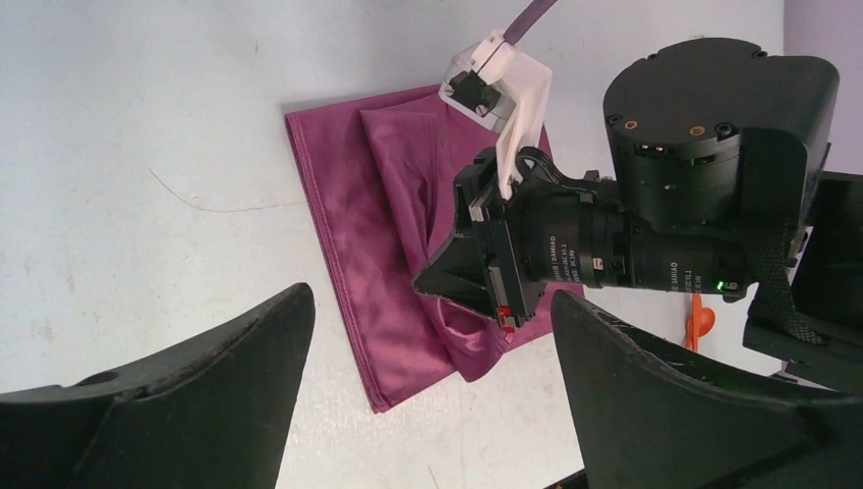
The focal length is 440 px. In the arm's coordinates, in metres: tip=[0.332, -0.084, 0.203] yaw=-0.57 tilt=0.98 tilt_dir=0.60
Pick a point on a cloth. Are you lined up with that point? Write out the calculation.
Cloth: at (385, 147)
Going straight down, the gripper lands at: (295, 268)
Offset right in the picture ≈ 0.069 m
Offset up in the picture ≈ 0.095 m
Picture right, in the arm's axes = (cos(yaw), sin(yaw)) = (cos(-0.57), sin(-0.57)) = (0.842, -0.540)
Picture up, in the arm's axes = (-sin(yaw), cos(yaw)) = (0.540, 0.842)
Move = offset right · picture right + offset up · picture up = 0.069 · (0.842, -0.540) + 0.095 · (0.540, 0.842) = (0.109, 0.043) m
New position = tip + move = (0.332, -0.084) + (0.109, 0.043) = (0.441, -0.041) m
Distance to move = √(0.109² + 0.043²) = 0.117 m
Lined up (within 0.02 m)? 0.117 ≥ 0.02, so no
